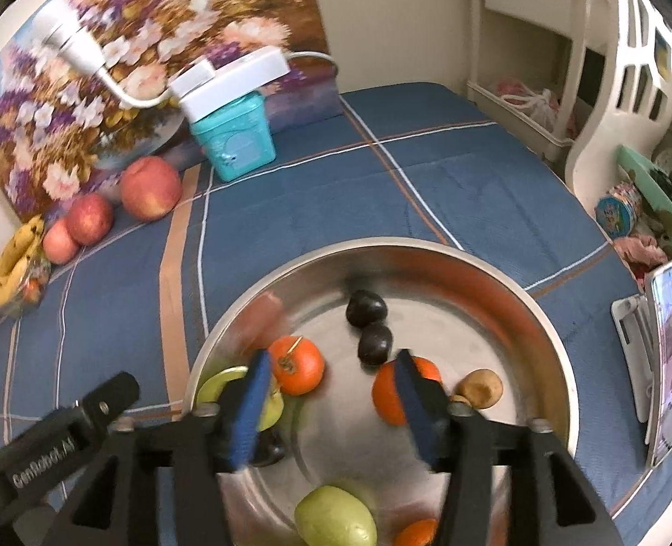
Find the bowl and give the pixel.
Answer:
(558,335)

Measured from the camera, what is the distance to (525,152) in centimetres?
26.6

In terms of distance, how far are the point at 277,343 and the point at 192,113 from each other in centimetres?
23.3

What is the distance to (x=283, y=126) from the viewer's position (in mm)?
334

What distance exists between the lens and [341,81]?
377 mm

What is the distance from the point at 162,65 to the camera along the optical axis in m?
0.227

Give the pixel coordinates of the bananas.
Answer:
(10, 261)

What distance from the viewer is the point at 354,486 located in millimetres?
132

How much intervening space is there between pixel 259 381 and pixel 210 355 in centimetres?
7.8

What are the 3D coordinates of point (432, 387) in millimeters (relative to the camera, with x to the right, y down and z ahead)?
(32, 37, 84)

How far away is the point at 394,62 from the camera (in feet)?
1.180

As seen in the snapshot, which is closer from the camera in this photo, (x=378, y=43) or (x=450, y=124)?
(x=450, y=124)

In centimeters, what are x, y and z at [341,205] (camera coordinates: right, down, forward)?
(0.4, -5.8, 24.1)

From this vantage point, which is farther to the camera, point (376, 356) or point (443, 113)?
point (443, 113)

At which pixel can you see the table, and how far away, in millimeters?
[447, 186], 244 millimeters

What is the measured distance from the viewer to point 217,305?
204 mm

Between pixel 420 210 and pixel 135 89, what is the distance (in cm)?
36.6

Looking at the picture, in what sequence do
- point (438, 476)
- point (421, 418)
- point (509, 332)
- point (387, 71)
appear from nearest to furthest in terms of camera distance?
point (421, 418)
point (438, 476)
point (509, 332)
point (387, 71)

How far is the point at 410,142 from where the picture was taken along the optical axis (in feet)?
0.946

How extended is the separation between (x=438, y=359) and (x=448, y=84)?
1.551ft
